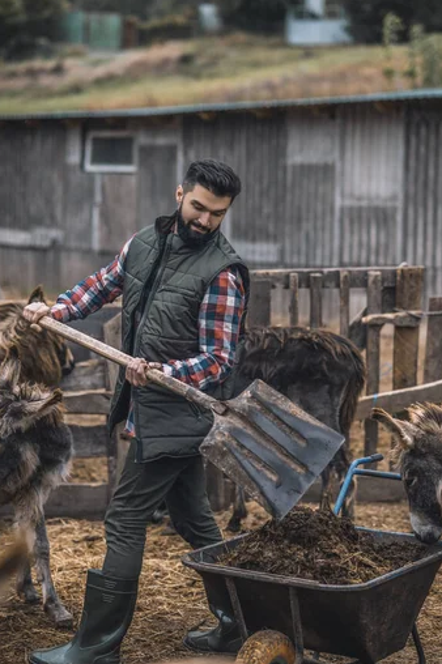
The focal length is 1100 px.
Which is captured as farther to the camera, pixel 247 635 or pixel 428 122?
pixel 428 122

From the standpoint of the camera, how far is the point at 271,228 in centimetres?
1648

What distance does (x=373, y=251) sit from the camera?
15.4 m

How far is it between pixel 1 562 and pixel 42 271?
17929 millimetres

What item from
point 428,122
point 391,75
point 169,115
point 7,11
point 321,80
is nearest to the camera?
point 428,122

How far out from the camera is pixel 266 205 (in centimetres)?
1654

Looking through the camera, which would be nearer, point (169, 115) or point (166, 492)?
point (166, 492)

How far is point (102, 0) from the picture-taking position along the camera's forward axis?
62067mm

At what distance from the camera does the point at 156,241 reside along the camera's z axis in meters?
4.99

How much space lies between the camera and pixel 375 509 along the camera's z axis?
7.90 m

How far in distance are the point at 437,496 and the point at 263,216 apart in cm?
1173

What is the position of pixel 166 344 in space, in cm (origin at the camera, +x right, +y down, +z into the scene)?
(-24, 6, 490)

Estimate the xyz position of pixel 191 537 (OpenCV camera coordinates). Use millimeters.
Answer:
(-141, 988, 5278)

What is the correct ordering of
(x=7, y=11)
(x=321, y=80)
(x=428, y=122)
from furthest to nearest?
(x=7, y=11) > (x=321, y=80) > (x=428, y=122)

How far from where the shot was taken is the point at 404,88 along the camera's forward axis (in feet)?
94.9

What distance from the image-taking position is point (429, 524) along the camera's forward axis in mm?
5044

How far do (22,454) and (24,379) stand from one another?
1.54m

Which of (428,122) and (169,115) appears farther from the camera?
(169,115)

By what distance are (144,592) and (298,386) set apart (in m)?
1.84

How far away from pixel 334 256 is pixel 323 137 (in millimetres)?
1709

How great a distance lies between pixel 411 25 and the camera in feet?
133

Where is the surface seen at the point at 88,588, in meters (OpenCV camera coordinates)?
(-0.60, 1.17, 5.00)

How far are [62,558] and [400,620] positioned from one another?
9.01ft
